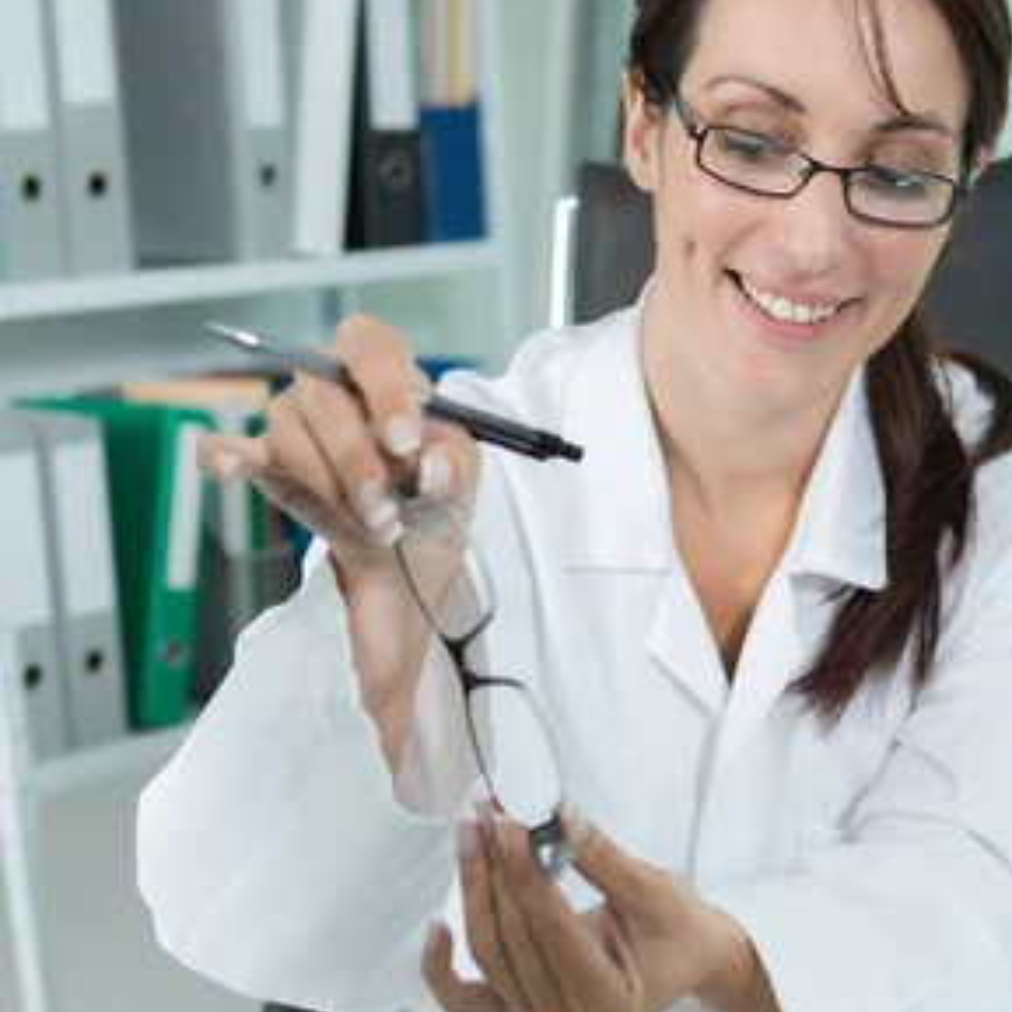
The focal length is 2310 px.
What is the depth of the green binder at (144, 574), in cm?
248.4
